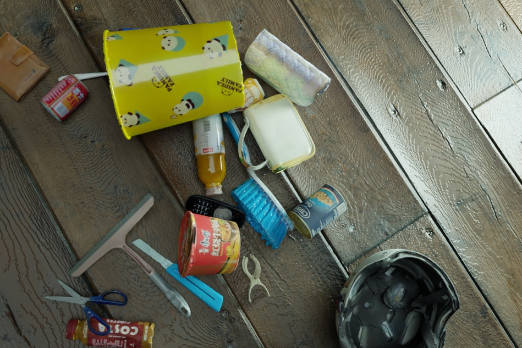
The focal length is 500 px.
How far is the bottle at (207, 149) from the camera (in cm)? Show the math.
Edge pixels: (207, 116), (213, 195)
Real span parallel to the image plane ≈ 17.7 cm
Span in pixels = sqrt((213 - 207)^2 + (195 - 116)^2) = 79 px
Distance from the camera = focal length * real span / span in pixels = 500 * 17.7 / 79 = 112.0 cm
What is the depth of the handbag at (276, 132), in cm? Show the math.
Edge pixels: (253, 104), (286, 169)
Real span parallel to the image plane ≈ 16.3 cm
Span in pixels = sqrt((286 - 253)^2 + (169 - 104)^2) = 73 px
Distance from the camera = focal length * real span / span in pixels = 500 * 16.3 / 73 = 111.6 cm
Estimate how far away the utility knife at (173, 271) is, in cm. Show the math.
Edge pixels: (137, 239), (222, 305)
Real span parallel to the image plane ≈ 23.4 cm
Span in pixels = sqrt((222 - 137)^2 + (305 - 239)^2) = 108 px
Distance from the camera = focal length * real span / span in pixels = 500 * 23.4 / 108 = 108.3 cm
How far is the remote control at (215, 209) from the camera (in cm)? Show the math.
Edge pixels: (186, 200), (245, 218)
Real span parallel to the image plane ≈ 13.7 cm
Span in pixels = sqrt((245 - 186)^2 + (218 - 200)^2) = 62 px
Distance from the camera = focal length * real span / span in pixels = 500 * 13.7 / 62 = 110.5 cm
